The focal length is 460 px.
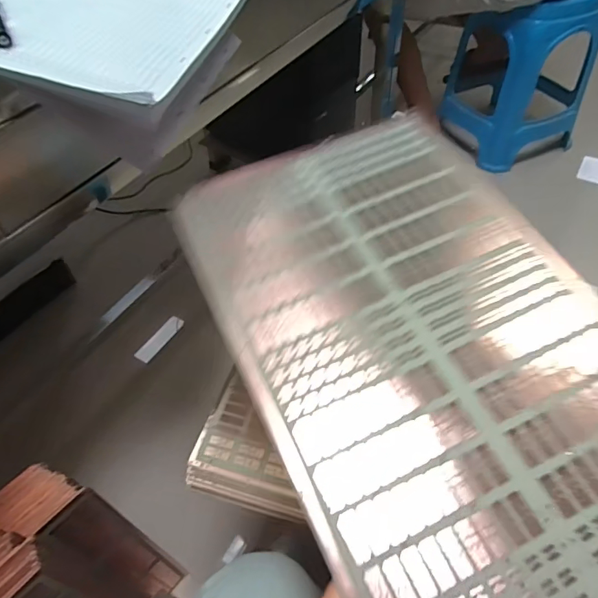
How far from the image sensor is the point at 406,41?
1.310 metres

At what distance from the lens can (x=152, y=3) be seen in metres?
0.417

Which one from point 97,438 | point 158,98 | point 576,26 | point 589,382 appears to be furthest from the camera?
point 576,26

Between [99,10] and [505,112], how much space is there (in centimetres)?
123.0

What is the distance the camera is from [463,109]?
4.691 ft

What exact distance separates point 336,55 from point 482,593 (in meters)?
1.119

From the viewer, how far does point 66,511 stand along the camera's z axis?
47.9 cm

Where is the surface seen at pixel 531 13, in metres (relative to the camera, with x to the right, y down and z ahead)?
(0.593, -0.728, 1.195)

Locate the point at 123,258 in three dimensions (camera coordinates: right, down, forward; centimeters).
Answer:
(-55.7, -12.8, 145.5)

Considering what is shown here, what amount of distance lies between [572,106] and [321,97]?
32.72 inches

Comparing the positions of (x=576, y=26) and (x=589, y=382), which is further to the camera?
(x=576, y=26)

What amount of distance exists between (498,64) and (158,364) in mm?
1374

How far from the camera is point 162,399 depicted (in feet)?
3.781

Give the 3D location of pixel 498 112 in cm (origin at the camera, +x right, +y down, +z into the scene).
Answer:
(57.3, -53.6, 133.9)

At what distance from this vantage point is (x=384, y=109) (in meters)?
1.060

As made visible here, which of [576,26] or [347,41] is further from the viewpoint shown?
[576,26]

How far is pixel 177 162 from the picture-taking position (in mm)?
1387

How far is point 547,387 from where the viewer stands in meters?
0.298

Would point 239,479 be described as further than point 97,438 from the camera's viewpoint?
No

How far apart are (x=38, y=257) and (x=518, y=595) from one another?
112.9cm

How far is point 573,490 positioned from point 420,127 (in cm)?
31.8

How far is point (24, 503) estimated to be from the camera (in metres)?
0.478

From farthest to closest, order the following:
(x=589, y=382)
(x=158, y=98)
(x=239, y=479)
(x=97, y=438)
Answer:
(x=97, y=438)
(x=239, y=479)
(x=158, y=98)
(x=589, y=382)
